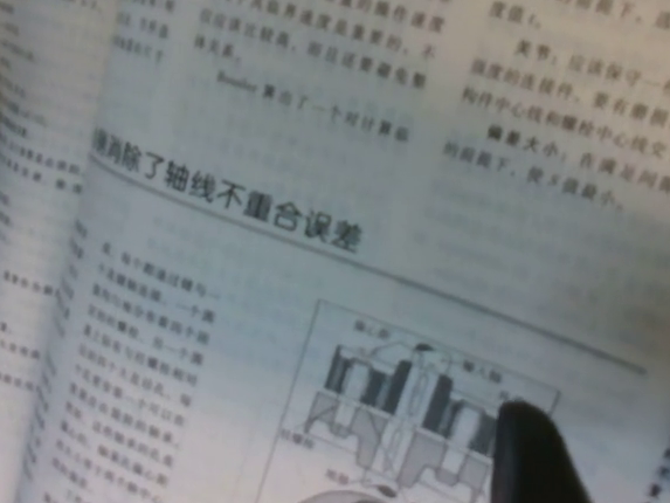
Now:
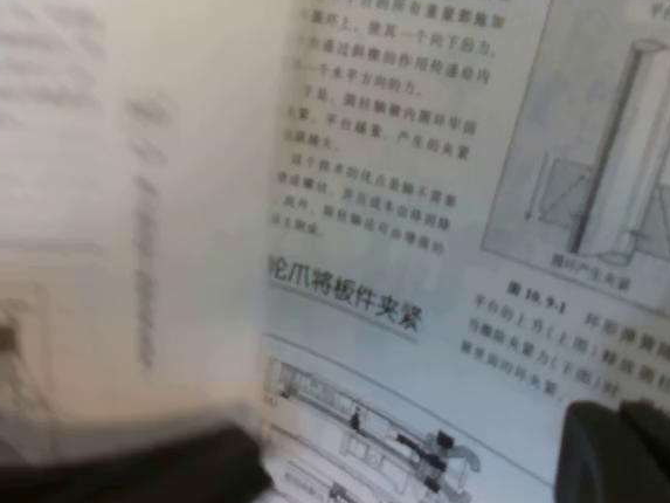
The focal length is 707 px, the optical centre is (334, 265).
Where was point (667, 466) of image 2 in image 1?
on the gripper
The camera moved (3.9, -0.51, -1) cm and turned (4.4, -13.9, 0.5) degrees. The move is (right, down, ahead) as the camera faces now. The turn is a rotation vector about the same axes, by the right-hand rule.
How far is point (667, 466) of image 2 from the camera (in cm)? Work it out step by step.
In image 1: it moves with the camera, so can't triangulate
Depth ≈ 9.8 cm
